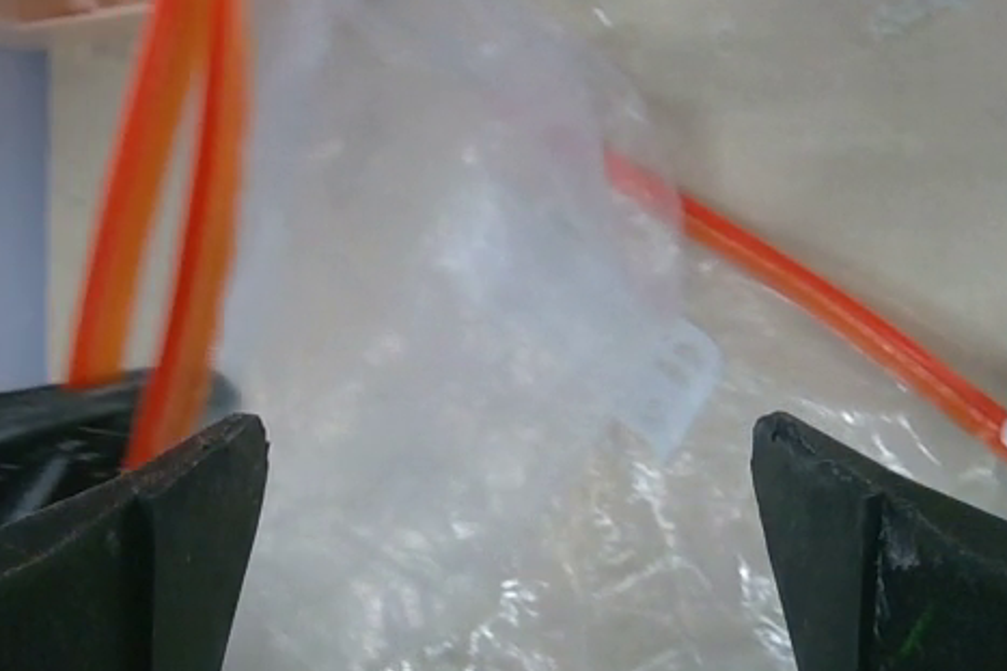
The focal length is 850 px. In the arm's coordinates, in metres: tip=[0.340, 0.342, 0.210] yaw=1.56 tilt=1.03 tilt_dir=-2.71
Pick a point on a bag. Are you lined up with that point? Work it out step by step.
Bag: pixel (481, 311)
Where the gripper would land if lowered vertically: (817, 382)
Offset right in the picture ~ -0.146 m
Offset up in the picture ~ 0.027 m
Picture right, in the arm's axes = (cos(yaw), sin(yaw)) = (cos(1.56), sin(1.56)) = (0.011, 1.000)
Picture up, in the arm's axes = (-sin(yaw), cos(yaw)) = (-1.000, 0.011)
Move = offset right * picture right + offset up * picture up = -0.146 * (0.011, 1.000) + 0.027 * (-1.000, 0.011) = (-0.029, -0.146) m
Target = tip + move = (0.340, 0.342) + (-0.029, -0.146) = (0.311, 0.196) m
Distance to move = sqrt((-0.029)**2 + (-0.146)**2) = 0.149 m
Lined up (within 0.02 m)? 0.149 >= 0.02, so no
